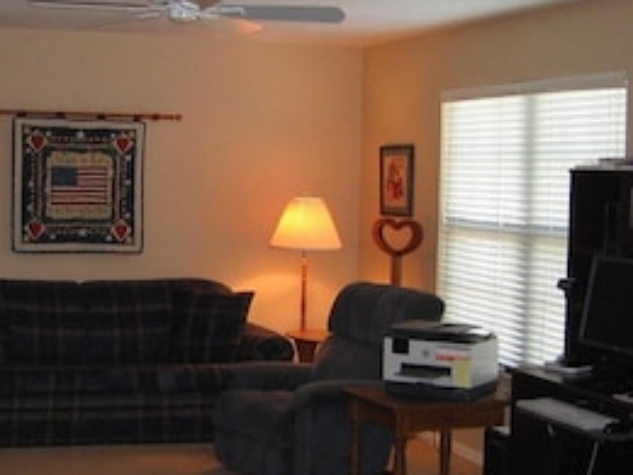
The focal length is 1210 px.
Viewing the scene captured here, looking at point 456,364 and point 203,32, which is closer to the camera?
point 456,364

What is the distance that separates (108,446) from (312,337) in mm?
1623

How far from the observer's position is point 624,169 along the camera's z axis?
17.6 feet

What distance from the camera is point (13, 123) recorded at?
23.9ft

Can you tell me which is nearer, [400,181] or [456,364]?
[456,364]

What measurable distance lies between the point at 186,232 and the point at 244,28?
167 centimetres

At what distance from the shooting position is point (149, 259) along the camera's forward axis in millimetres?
7707

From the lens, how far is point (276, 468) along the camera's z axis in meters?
5.94

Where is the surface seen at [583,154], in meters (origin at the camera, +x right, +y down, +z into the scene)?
(1.28, -0.40, 6.09)

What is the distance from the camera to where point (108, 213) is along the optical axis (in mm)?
7546

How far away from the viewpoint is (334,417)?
5.97m

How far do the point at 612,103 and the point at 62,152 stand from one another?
330 cm

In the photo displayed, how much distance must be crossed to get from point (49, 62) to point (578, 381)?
386cm

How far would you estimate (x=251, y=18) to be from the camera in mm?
4724

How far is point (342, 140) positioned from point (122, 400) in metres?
2.43

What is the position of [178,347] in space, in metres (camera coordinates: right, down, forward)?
(-0.83, 0.66, 7.30)

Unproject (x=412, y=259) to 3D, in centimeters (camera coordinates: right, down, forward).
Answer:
(58, 13, 759)

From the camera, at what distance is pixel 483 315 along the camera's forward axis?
6876mm

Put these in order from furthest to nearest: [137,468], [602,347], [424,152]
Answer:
1. [424,152]
2. [137,468]
3. [602,347]

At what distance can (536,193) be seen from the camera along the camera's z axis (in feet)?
21.1

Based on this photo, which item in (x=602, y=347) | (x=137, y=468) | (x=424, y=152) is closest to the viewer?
(x=602, y=347)

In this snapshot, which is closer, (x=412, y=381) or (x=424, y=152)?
(x=412, y=381)

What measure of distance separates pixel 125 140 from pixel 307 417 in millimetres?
2496
